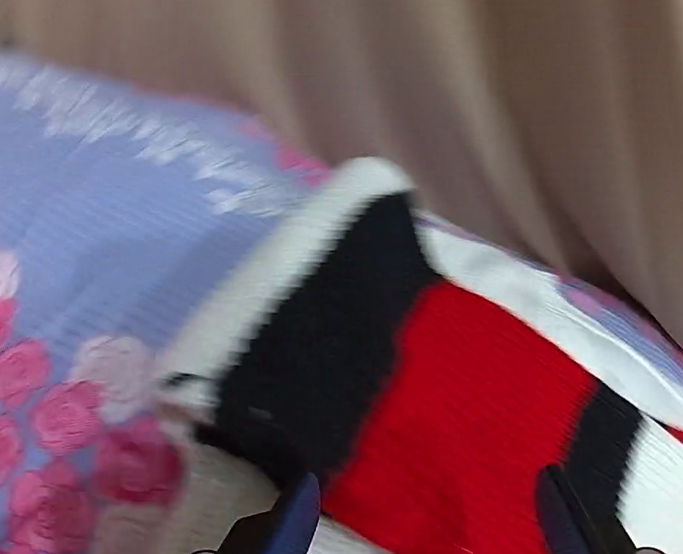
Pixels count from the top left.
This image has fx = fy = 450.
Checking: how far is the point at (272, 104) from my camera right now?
14.2 in
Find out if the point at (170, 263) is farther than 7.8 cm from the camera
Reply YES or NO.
YES
